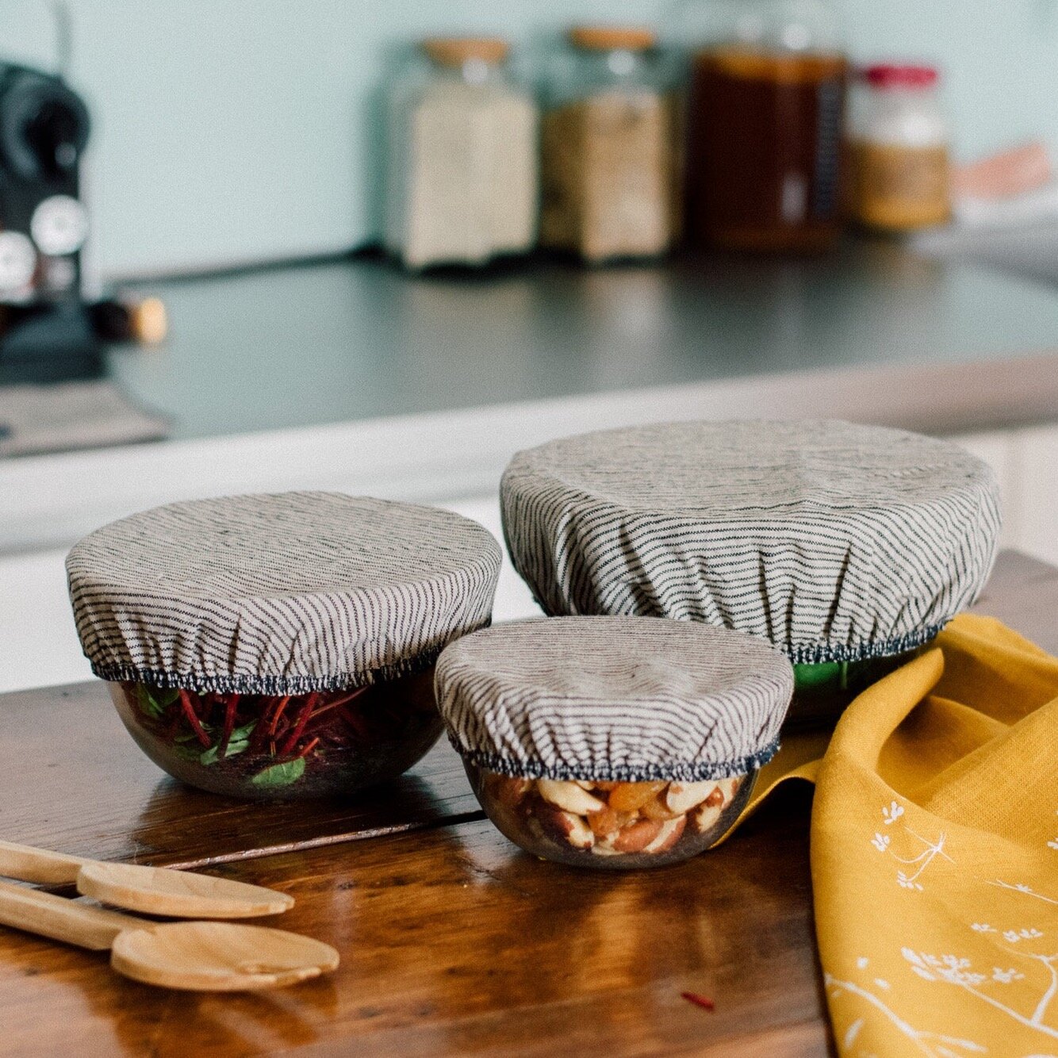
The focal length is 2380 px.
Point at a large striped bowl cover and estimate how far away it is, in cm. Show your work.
Location: (759, 530)
Edge pixels: (504, 513), (995, 543)
Span in the image = √((995 − 504)² + (543 − 513)²) = 492 px
Actual span ≈ 18.2 cm
Depth = focal length × actual span / span in the image = 2380 × 18.2 / 492 = 88.0 cm
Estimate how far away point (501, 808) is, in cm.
81.3
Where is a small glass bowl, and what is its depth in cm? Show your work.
Location: (282, 735)
Edge pixels: (133, 735), (438, 735)
Span in the image = 438 − 133 = 305 px
Actual span ≈ 11.0 cm
Depth = focal length × actual span / span in the image = 2380 × 11.0 / 305 = 85.8 cm
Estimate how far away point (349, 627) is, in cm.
82.3
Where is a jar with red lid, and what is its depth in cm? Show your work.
Location: (899, 148)
Edge pixels: (893, 63), (902, 231)
Span in the image = √((902 − 893)² + (231 − 63)²) = 168 px
Actual span ≈ 14.5 cm
Depth = focal length × actual span / span in the image = 2380 × 14.5 / 168 = 205.4 cm
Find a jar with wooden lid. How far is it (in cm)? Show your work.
Location: (608, 148)
Edge pixels: (607, 258), (613, 28)
Span in the image = √((613 − 607)² + (258 − 28)²) = 230 px
Actual span ≈ 18.6 cm
Depth = focal length × actual span / span in the image = 2380 × 18.6 / 230 = 192.5 cm
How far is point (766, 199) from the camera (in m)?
2.007
